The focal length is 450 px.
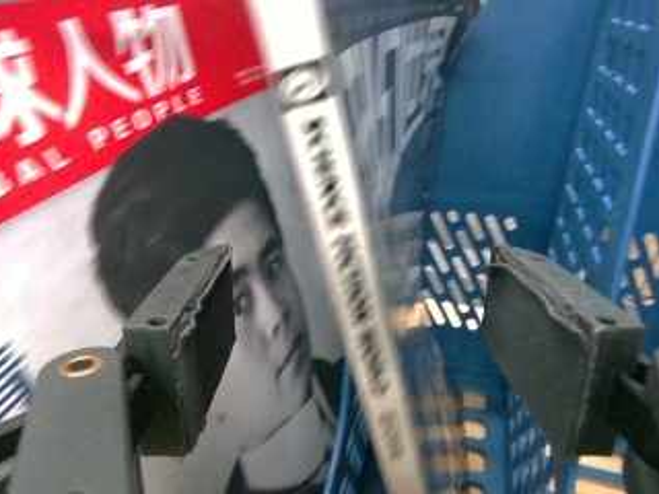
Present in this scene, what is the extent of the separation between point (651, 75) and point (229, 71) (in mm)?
151

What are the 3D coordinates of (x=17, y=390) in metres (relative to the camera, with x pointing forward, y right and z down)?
(0.107, -0.076, 0.035)

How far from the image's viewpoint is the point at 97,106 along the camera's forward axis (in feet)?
0.45

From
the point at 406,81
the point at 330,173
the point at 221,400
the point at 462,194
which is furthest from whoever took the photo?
the point at 462,194

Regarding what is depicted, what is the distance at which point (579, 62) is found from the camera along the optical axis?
0.21 meters

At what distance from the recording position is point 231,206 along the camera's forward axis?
19.4 centimetres

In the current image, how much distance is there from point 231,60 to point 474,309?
0.21 metres

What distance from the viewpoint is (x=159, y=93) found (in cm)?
16.0

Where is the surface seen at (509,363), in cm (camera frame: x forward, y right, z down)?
(9.2, 3.7, 2.4)

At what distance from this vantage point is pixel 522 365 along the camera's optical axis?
8.7 cm

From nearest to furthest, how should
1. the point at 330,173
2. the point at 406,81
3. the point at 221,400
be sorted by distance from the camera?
the point at 330,173 < the point at 406,81 < the point at 221,400

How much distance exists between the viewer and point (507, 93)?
0.23 m

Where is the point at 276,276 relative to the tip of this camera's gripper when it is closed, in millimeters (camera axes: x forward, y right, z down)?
(106, -33, 8)

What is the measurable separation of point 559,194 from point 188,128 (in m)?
0.19

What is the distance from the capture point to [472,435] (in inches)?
11.36

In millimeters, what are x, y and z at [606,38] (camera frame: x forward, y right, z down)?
(188, 116, -88)

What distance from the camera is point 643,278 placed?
0.25 metres

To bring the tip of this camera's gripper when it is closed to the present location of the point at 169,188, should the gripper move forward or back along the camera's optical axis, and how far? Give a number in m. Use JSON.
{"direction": "forward", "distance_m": 0.051}

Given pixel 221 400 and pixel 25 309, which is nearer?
pixel 25 309

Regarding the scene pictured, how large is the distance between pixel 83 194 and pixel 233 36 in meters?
0.10

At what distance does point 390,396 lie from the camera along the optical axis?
75mm

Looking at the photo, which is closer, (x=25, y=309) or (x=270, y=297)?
(x=25, y=309)

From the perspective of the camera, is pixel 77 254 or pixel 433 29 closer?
pixel 77 254

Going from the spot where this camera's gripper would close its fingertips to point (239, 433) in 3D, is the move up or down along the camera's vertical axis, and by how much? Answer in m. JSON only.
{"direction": "down", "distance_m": 0.067}

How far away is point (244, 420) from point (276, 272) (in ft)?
0.23

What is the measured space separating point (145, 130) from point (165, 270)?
0.162 feet

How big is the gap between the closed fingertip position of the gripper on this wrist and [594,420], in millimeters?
58
